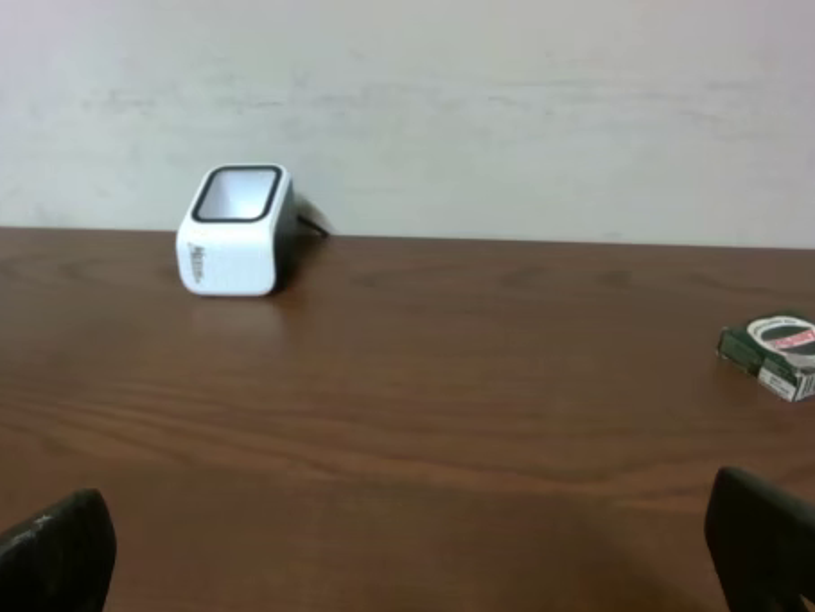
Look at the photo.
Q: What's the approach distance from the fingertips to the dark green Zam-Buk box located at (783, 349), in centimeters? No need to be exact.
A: 28 centimeters.
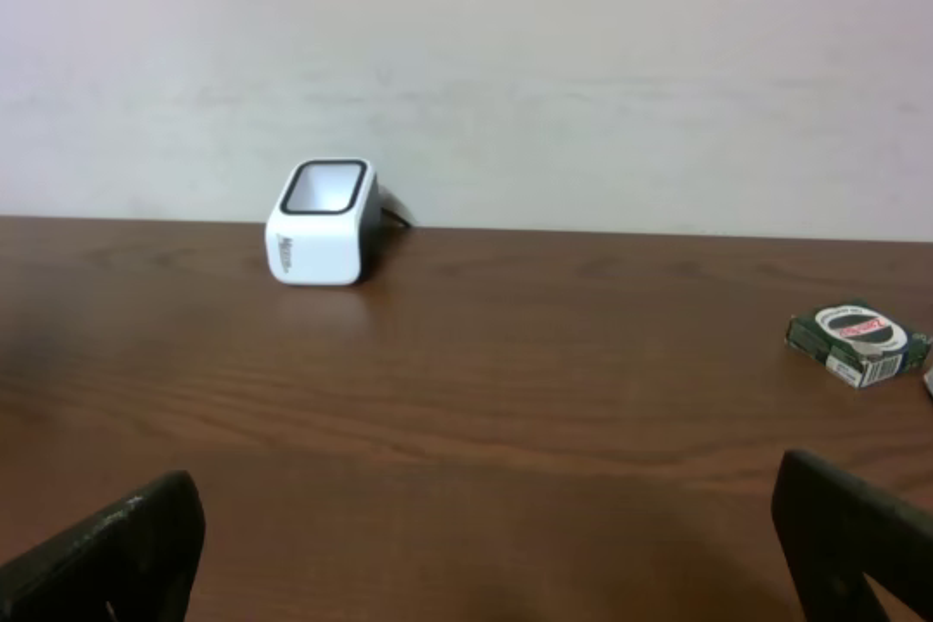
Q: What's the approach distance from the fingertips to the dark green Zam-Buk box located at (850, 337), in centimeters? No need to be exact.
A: 27 centimeters.
